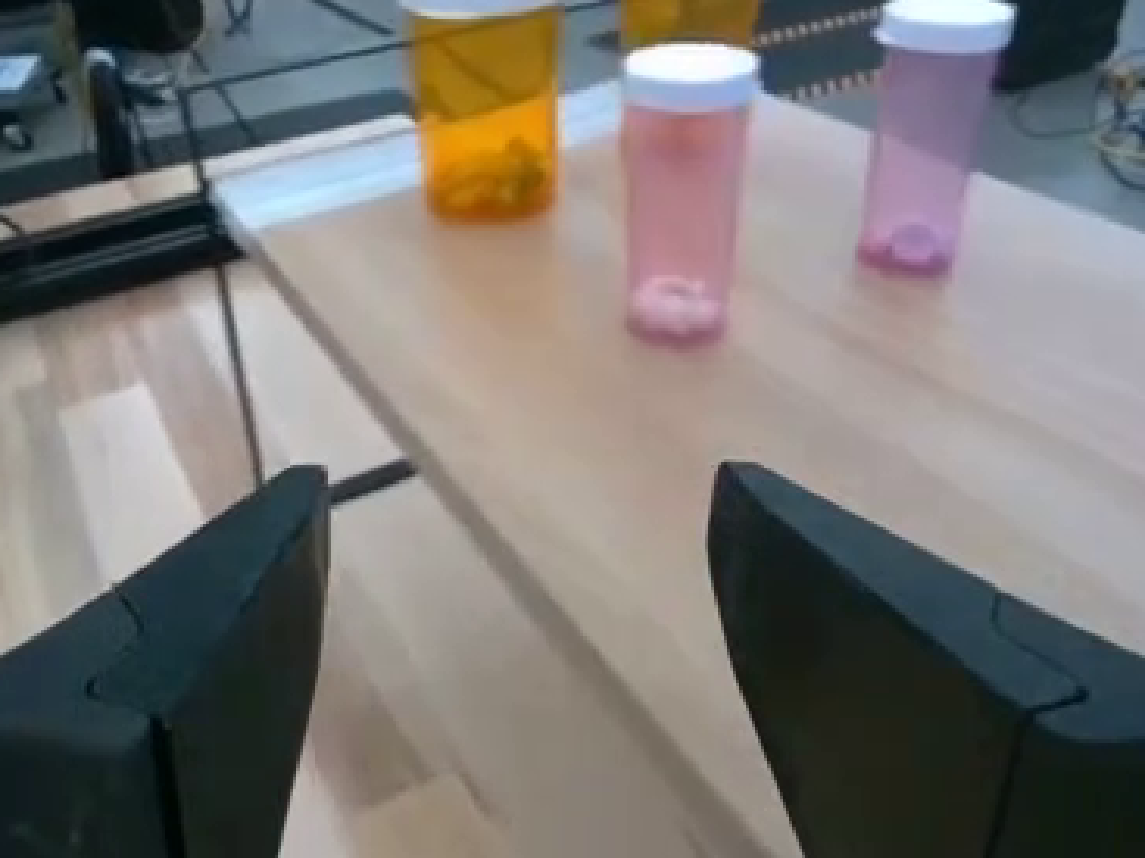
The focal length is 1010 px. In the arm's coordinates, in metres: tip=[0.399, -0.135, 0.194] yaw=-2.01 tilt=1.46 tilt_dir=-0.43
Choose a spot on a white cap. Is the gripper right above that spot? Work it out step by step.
White cap: at (937, 23)
Spot straight below the gripper: (548, 829)
Gap right in the image ≈ 0.102 m
Gap up in the image ≈ 0.136 m
Image right, in the arm's axes = (cos(yaw), sin(yaw)) = (cos(-2.01), sin(-2.01)) = (-0.425, -0.905)
Image up, in the arm's axes = (-sin(yaw), cos(yaw)) = (0.905, -0.425)
Move = gap right * image right + gap up * image up = 0.102 * (-0.425, -0.905) + 0.136 * (0.905, -0.425) = (0.080, -0.150) m
New position = tip + move = (0.399, -0.135) + (0.080, -0.150) = (0.479, -0.285) m
Length of the move = sqrt(0.080^2 + (-0.150)^2) = 0.170 m
Lined up (within 0.02 m)? 0.170 >= 0.02, so no
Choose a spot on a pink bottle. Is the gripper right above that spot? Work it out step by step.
Pink bottle: at (687, 79)
Spot straight below the gripper: (548, 829)
Gap right in the image ≈ 0.043 m
Gap up in the image ≈ 0.112 m
Image right, in the arm's axes = (cos(yaw), sin(yaw)) = (cos(-2.01), sin(-2.01)) = (-0.425, -0.905)
Image up, in the arm's axes = (-sin(yaw), cos(yaw)) = (0.905, -0.425)
Move = gap right * image right + gap up * image up = 0.043 * (-0.425, -0.905) + 0.112 * (0.905, -0.425) = (0.083, -0.087) m
New position = tip + move = (0.399, -0.135) + (0.083, -0.087) = (0.482, -0.222) m
Length of the move = sqrt(0.083^2 + (-0.087)^2) = 0.120 m
Lined up (within 0.02 m)? 0.120 >= 0.02, so no
